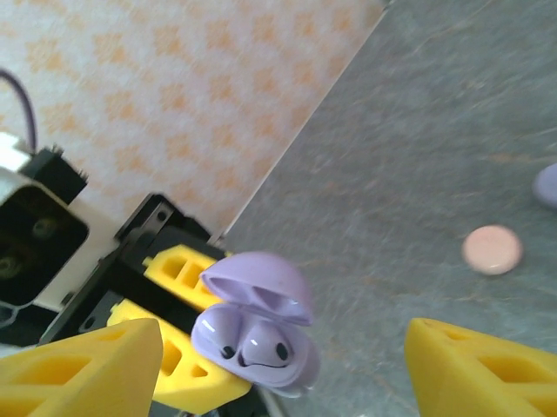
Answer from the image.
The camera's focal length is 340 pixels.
In this image, the depth of the pink disc at (493, 250) is roughly 32.5cm.
Seen from the camera, the surface at (507, 161) lies at a depth of 37.6cm.
From the viewpoint of this photo, the surface at (285, 73) is 71.9cm away.
The surface at (369, 122) appears at a camera distance of 56.2cm.
The surface at (33, 372) sits 6.7cm from the camera.
